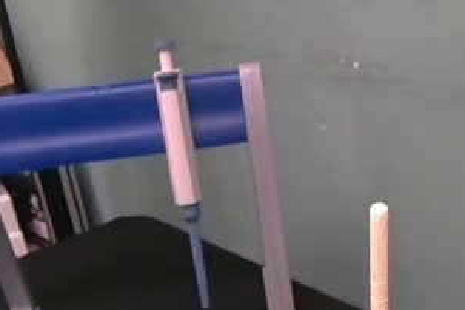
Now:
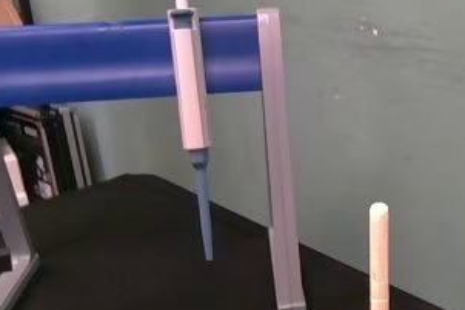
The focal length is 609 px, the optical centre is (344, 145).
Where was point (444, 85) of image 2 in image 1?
[425, 115]
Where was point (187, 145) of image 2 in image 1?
[178, 202]
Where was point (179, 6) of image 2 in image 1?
[164, 69]
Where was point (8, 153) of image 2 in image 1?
[1, 193]
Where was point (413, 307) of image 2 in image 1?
out of view
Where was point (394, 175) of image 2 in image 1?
hidden
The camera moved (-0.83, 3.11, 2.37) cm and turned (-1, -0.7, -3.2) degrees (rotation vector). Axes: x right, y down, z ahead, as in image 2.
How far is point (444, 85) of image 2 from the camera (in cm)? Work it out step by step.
In image 1: (425, 115)
Lens distortion: small
Without the rotation = (425, 115) rotated by (1, 0.7, 3.2) degrees = (435, 109)
Parallax in y = 109 − 85 = 24 px
Pixels from centre = 109 − 145 = -36 px
Depth = (focal length × move down − pixels from centre × move ahead) / parallax = (609 × 3.11 − (-36) × 2.37) / 24 = (1893.99 − (-85.32)) / 24 = 1979.31 / 24 = 82.5 cm
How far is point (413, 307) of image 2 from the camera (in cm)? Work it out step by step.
In image 1: out of view, so can't triangulate
Depth by eye ≈ 57.1 cm
